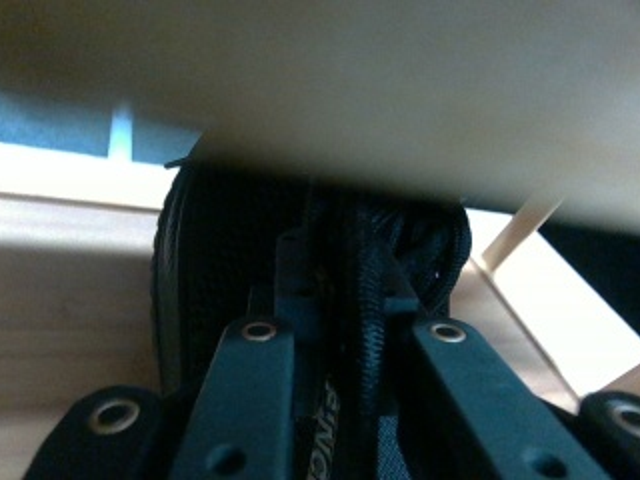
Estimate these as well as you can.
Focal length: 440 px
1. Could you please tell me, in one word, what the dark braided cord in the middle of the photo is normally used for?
Tying
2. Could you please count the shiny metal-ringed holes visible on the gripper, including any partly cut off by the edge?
Four metal-ringed holes
3. Farther one, point (x=605, y=353) or point (x=213, y=185)?
point (x=605, y=353)
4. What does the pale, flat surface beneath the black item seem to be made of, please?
It seems to be made of wood.
5. Distance between point (x=15, y=345) and the shoe at pixel (x=221, y=253) please
Report lengths in metres.
about 0.121 m
6. Verify: the shoe at pixel (x=221, y=253) has smaller depth from the camera than point (x=35, y=229). Answer yes or no.
yes
7. Tell me the distance from the camera to point (x=221, y=251). Report lengths in metres.
about 0.129 m
